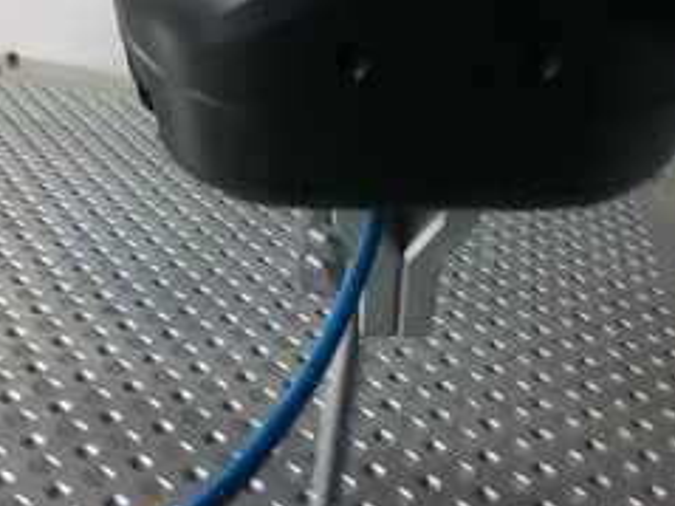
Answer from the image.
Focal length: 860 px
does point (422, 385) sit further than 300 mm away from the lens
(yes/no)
Yes
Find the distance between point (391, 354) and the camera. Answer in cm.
It's about 37 cm away.
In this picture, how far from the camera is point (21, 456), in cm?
Approximately 29 cm.
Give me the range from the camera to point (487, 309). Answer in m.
That's 0.42 m.
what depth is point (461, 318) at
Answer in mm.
It's 410 mm away.
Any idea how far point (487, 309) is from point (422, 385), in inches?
Best guess: 3 in.
